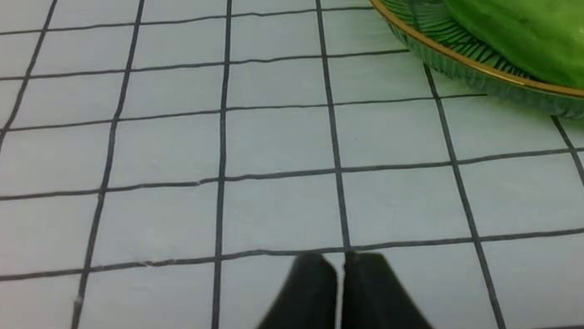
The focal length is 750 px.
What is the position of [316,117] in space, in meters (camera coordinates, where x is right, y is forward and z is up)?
(0.010, 0.325, 0.021)

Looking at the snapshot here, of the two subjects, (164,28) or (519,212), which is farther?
(164,28)

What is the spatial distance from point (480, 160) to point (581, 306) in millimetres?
73

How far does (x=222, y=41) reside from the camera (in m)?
0.368

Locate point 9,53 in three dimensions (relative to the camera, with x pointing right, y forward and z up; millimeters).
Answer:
(-138, 370, 54)

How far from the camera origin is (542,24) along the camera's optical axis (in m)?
0.303

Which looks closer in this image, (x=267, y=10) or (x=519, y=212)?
(x=519, y=212)

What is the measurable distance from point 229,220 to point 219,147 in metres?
0.041

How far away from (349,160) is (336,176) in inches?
0.42

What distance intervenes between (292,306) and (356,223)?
186mm

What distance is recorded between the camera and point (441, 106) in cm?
32.5

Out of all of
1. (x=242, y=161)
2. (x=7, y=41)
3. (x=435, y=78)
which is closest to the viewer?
(x=242, y=161)

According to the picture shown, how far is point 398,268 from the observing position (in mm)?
266

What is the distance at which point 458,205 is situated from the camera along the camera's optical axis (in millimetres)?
285

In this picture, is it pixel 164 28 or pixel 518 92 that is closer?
pixel 518 92

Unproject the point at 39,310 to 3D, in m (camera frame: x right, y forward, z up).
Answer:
(-0.086, 0.263, -0.049)

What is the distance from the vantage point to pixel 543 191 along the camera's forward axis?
0.287 metres

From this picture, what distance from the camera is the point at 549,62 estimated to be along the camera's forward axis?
0.306 metres

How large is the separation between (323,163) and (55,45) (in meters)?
0.158

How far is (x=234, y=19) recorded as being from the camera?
38.1cm

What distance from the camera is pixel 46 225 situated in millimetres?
289

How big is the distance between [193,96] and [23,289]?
11.3cm

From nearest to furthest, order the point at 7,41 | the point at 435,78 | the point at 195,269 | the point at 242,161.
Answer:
the point at 195,269 < the point at 242,161 < the point at 435,78 < the point at 7,41
